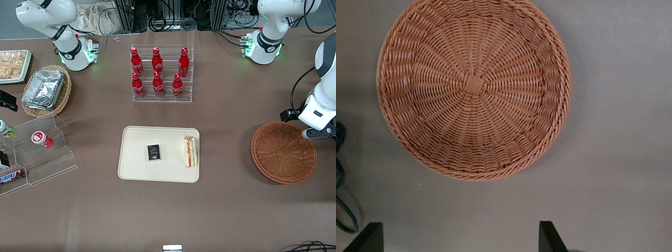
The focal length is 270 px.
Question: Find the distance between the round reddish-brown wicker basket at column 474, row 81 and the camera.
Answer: 17.2 inches.

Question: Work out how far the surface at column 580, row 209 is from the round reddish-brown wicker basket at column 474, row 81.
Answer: 11.5 inches.

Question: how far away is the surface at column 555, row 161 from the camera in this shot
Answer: 18.6 inches.

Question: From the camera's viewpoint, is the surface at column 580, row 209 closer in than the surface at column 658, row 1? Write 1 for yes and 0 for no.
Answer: 0

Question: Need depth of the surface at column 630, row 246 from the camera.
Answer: 19.7 inches.

